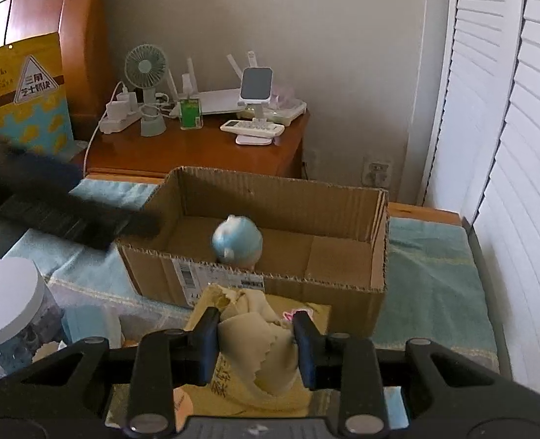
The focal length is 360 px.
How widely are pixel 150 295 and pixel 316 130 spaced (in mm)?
759

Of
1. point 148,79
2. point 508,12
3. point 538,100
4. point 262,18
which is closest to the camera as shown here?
point 538,100

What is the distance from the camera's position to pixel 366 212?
1.190 ft

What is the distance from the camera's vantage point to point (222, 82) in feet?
3.09

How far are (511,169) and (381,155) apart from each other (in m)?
0.66

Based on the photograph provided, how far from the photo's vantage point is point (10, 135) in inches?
27.63

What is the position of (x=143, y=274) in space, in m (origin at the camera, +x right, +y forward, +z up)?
(-0.109, 0.302, -0.047)

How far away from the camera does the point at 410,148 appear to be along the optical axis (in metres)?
0.92

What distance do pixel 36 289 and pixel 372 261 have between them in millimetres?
308

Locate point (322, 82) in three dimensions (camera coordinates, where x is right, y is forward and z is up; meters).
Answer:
(0.136, 0.889, 0.354)

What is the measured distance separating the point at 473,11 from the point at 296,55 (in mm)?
463

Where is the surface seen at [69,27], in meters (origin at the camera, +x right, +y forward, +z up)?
(-0.500, 0.728, 0.492)

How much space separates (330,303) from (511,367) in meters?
0.19

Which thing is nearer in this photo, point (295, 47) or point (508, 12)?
point (508, 12)

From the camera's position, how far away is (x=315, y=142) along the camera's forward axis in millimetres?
994

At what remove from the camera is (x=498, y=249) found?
34.2 centimetres

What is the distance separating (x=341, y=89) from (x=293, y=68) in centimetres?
13.4

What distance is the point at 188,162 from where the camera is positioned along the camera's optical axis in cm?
68.3

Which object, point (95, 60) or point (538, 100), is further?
point (95, 60)

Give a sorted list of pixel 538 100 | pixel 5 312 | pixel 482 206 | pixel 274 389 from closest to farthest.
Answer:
pixel 274 389, pixel 5 312, pixel 538 100, pixel 482 206

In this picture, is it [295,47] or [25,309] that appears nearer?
[25,309]

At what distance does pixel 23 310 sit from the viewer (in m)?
0.23

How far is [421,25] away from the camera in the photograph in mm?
742
